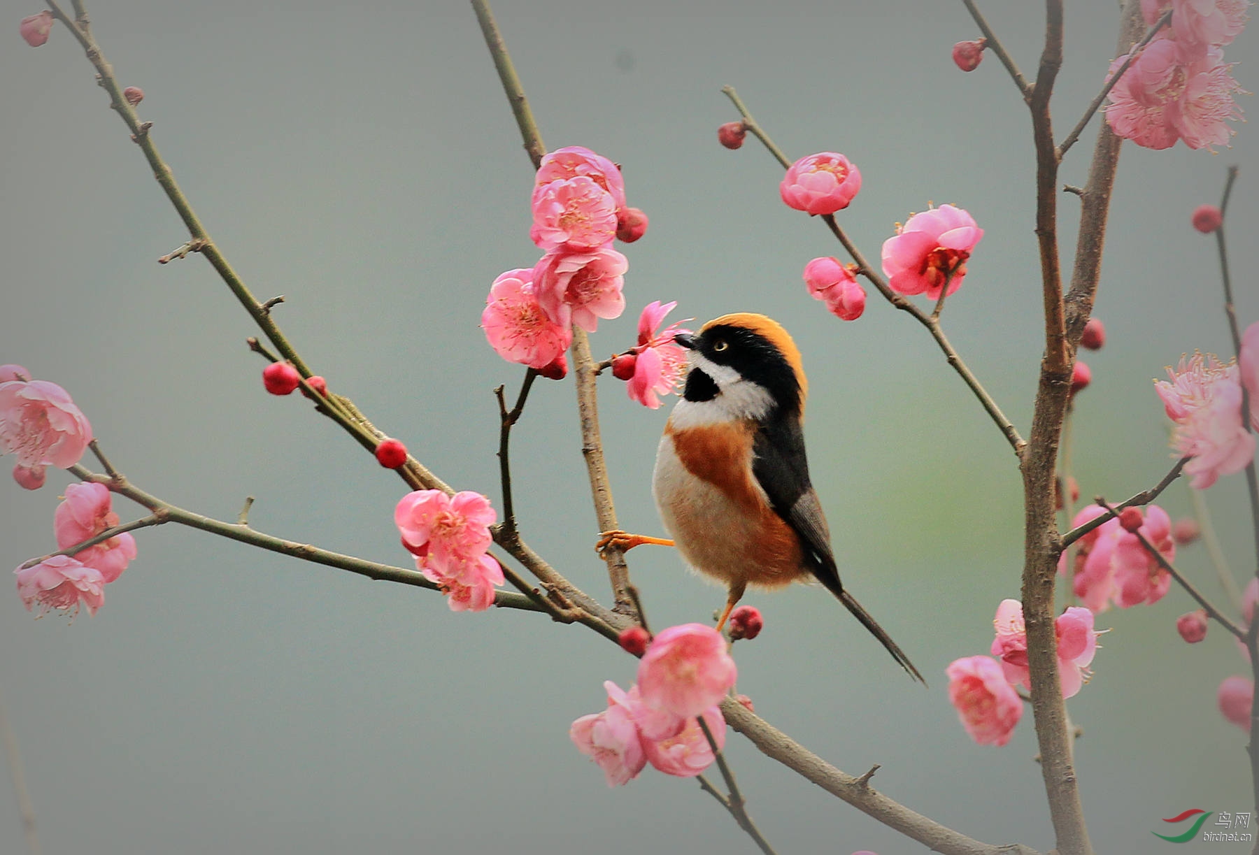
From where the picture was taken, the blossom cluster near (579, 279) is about 26.6 centimeters away.
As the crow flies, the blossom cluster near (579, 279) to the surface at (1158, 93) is 12.4 centimeters.
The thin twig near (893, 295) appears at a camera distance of 27.2 centimeters.
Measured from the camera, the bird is 34.7 centimeters away.
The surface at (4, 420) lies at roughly 26.7 centimeters from the camera.
